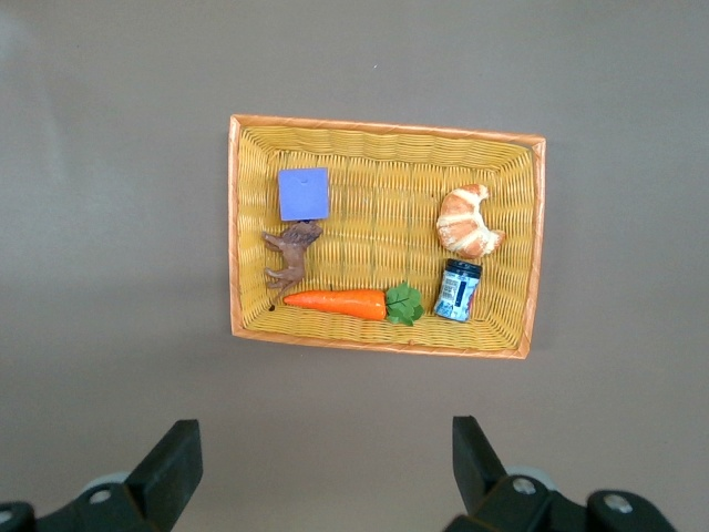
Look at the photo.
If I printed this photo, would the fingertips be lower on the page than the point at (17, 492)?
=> No.
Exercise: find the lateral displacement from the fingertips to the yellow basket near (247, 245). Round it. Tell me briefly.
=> It's 0.13 m left.
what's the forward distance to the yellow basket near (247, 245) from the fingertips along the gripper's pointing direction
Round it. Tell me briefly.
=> Approximately 0.40 m.
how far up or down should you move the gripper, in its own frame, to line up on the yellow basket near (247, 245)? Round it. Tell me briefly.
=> Jog 0.04 m up.
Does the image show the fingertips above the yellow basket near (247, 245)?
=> No.
